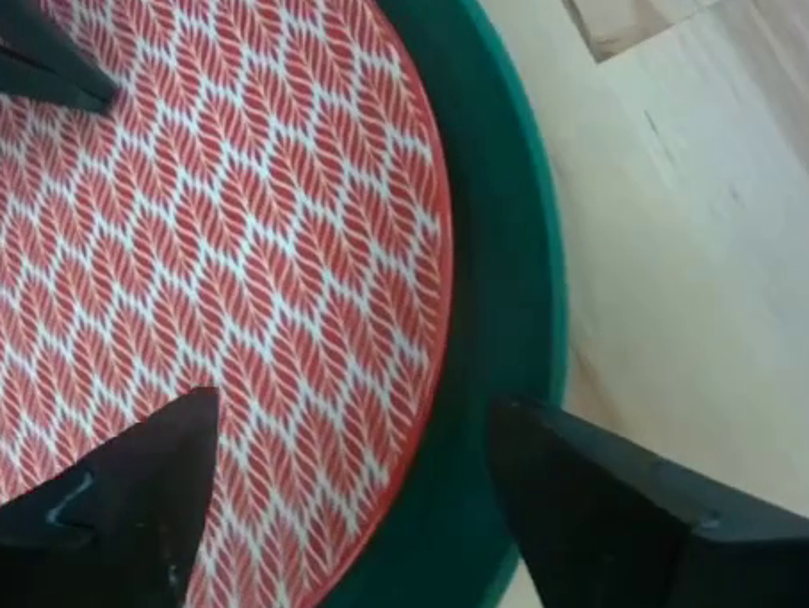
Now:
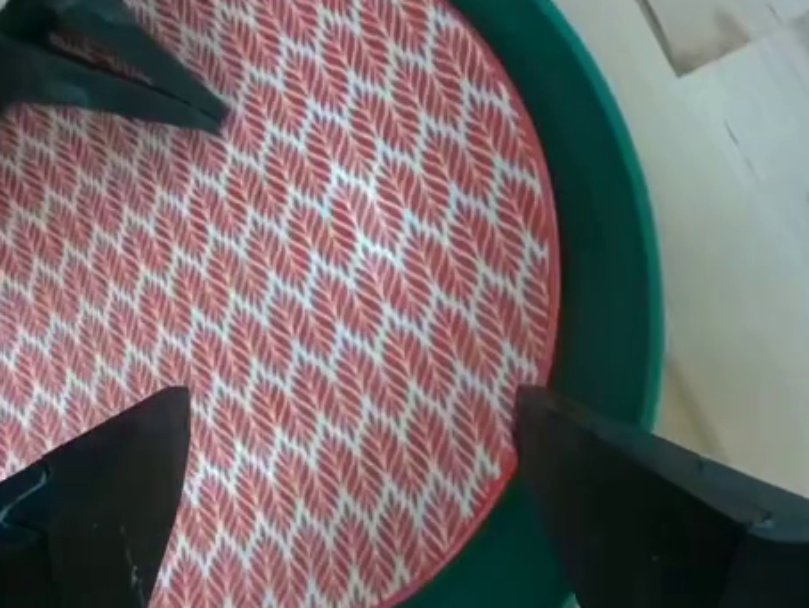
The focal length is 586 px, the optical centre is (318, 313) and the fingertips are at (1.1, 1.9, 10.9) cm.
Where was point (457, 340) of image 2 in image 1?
[349, 331]
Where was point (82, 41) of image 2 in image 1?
out of view
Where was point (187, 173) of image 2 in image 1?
[76, 158]
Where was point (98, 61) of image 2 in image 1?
out of view
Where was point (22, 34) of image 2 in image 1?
out of view
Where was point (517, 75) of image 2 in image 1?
[412, 41]
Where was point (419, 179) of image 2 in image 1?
[312, 156]
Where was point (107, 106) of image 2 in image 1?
out of view
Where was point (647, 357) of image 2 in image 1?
[550, 339]
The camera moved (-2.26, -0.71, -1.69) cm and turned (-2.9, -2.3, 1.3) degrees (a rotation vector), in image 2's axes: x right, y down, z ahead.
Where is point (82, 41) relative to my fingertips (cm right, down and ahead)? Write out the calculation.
In image 1: out of view, so can't triangulate
Depth ≈ 19.4 cm
Right of the camera = (x − centre x) × depth ÷ focal length = (82 − 318) × 19.4 ÷ 586 = -7.8 cm
Down from the camera = (y − centre y) × depth ÷ focal length = (41 − 313) × 19.4 ÷ 586 = -9.0 cm
From the fingertips = (right, down, depth) − fingertips = (-7.8, -9.0, 19.4) − (1.1, 1.9, 10.9) = (-8.9, -10.9, 8.5) cm
Would closing now pinch that exact spot? no
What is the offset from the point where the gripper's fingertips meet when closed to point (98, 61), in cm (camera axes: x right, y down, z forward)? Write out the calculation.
In image 1: out of view, so can't triangulate
Depth ≈ 19.9 cm
Right of the camera = (x − centre x) × depth ÷ focal length = (98 − 318) × 19.9 ÷ 586 = -7.5 cm
Down from the camera = (y − centre y) × depth ÷ focal length = (61 − 313) × 19.9 ÷ 586 = -8.6 cm
From the fingertips = (right, down, depth) − fingertips = (-7.5, -8.6, 19.9) − (1.1, 1.9, 10.9) = (-8.6, -10.5, 9.0) cm
Would closing now pinch that exact spot? no
